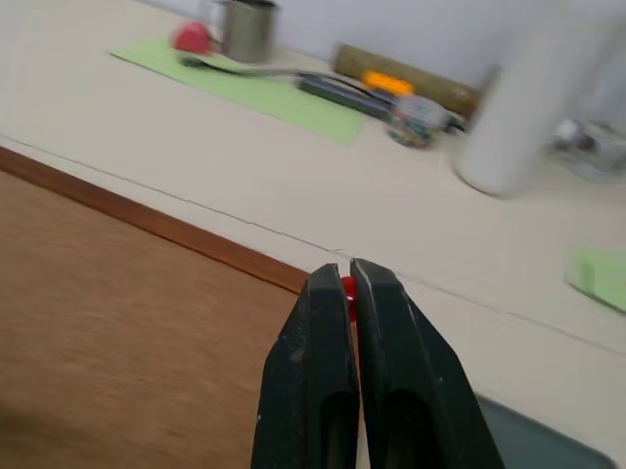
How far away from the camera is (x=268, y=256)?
0.854 ft

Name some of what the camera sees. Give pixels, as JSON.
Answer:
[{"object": "red pushpin", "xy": [349, 285]}]

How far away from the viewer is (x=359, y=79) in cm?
55.1

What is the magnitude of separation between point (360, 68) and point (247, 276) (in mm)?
424

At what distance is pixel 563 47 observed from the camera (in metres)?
0.302

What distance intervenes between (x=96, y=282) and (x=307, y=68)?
0.458m

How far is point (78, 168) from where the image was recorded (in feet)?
0.914

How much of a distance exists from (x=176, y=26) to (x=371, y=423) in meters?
0.634

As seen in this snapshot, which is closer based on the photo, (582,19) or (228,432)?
(228,432)

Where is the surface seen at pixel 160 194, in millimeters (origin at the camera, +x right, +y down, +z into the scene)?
(-107, -30, 280)

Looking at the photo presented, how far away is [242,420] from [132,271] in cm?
10.2

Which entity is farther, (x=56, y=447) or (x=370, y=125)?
(x=370, y=125)

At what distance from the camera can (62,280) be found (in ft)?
0.646

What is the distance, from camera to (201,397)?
171mm

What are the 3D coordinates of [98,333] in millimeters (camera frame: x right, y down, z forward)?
(-99, 46, 181)

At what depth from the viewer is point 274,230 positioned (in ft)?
0.921

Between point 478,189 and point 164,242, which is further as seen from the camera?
point 478,189

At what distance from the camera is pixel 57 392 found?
0.522 feet
